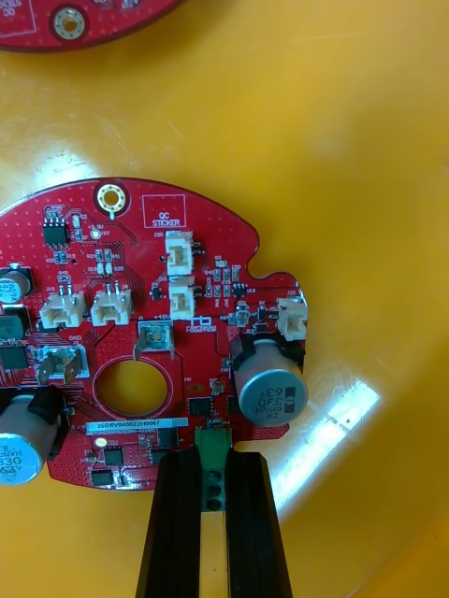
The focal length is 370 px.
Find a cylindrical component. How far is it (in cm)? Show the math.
Pixel: (267, 387)
Edge pixels: (243, 362), (296, 416)
Size in the image = √((296 - 243)² + (416 - 362)²) = 76 px
True size ≈ 1.8 cm
Depth = focal length · true size / size in the image = 370 · 1.8 / 76 = 8.8 cm
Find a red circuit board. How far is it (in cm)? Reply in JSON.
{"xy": [136, 248], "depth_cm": 8.7}
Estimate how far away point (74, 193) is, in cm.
8.2
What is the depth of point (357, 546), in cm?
12.1
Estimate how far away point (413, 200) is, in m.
0.099
